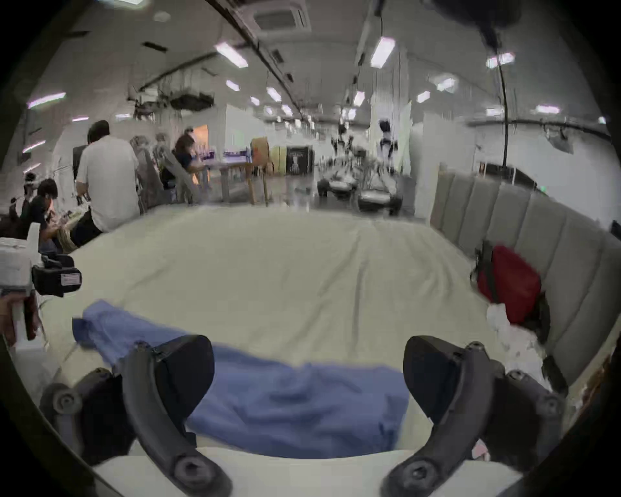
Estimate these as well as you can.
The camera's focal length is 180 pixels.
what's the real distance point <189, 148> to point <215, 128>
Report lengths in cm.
about 558 centimeters
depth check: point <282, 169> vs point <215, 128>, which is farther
point <282, 169>
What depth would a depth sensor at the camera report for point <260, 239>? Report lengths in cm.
about 66 centimeters
